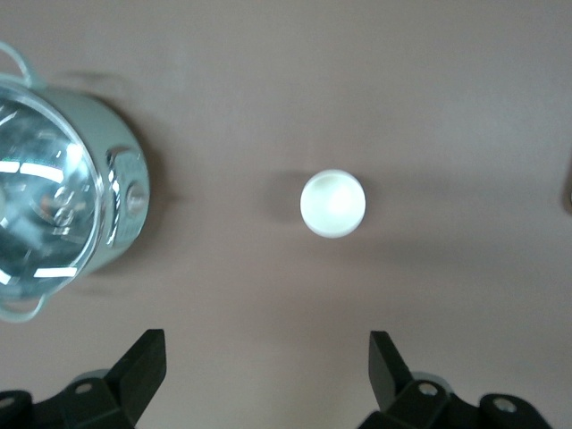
What's the fingertip-to-target distance if the target is the grey-green pot located at [117, 178], in inches?
approximately 12.1 inches
